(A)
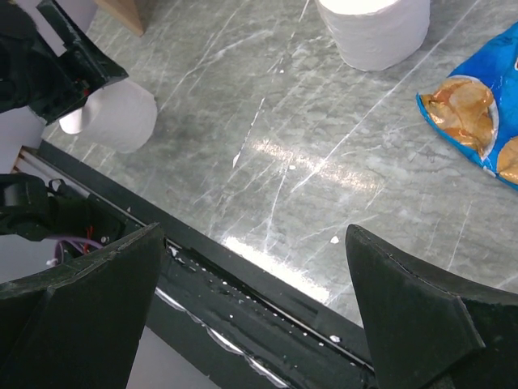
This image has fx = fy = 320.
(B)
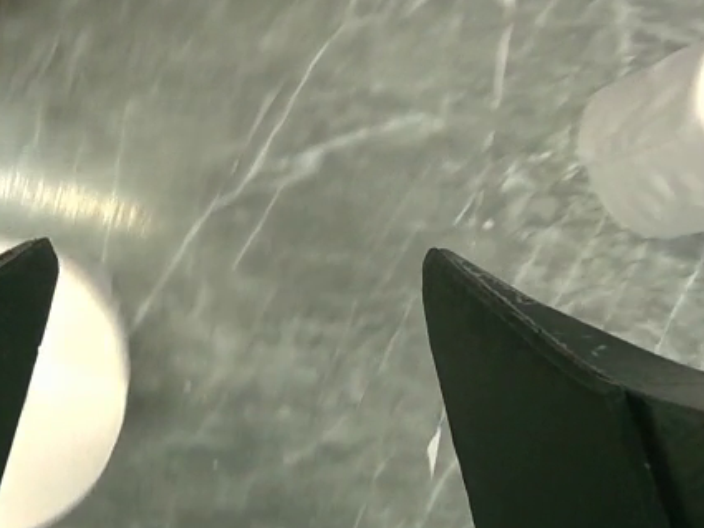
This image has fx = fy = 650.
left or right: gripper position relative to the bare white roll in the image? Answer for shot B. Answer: Left
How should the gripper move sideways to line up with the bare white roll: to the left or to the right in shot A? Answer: Right
